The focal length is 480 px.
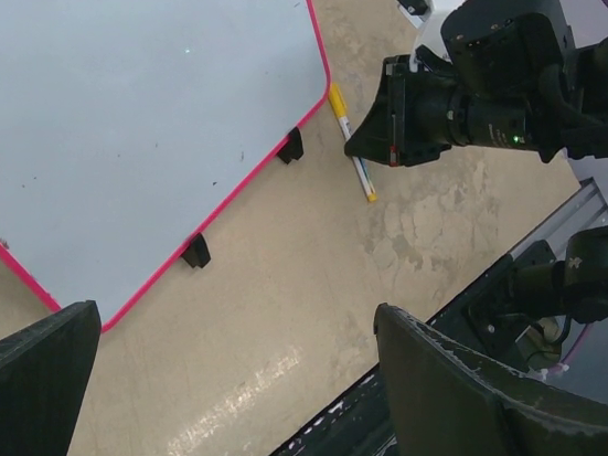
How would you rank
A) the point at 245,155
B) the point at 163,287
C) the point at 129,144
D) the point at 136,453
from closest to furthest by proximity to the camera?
the point at 129,144 → the point at 136,453 → the point at 163,287 → the point at 245,155

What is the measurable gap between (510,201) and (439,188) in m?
0.134

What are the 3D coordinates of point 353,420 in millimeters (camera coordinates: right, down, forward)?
(46, 181, 450)

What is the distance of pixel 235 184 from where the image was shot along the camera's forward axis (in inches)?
16.33

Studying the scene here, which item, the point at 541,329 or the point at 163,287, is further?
the point at 541,329

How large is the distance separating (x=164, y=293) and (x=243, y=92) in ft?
0.599

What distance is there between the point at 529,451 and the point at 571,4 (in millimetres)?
818

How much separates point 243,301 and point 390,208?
0.712 ft

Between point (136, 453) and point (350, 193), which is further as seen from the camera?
point (350, 193)

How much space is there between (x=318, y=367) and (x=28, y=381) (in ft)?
1.225

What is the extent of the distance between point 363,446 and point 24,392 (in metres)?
0.407

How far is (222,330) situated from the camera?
0.407 meters

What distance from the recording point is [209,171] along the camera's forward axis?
1.272 ft

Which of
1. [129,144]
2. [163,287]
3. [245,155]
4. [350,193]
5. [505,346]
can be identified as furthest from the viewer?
[505,346]

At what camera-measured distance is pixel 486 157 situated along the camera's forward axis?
0.674m

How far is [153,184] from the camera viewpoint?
34.6 centimetres

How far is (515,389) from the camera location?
86 mm

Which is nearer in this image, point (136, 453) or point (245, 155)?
point (136, 453)

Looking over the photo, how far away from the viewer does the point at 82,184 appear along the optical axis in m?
0.299

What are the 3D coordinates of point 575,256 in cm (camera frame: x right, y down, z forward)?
(28.5, 3.0, 52.5)

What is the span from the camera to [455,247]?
594 mm

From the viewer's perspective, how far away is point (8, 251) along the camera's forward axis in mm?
269

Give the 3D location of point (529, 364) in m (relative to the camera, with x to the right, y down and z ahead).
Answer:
(0.273, 0.167, 0.601)
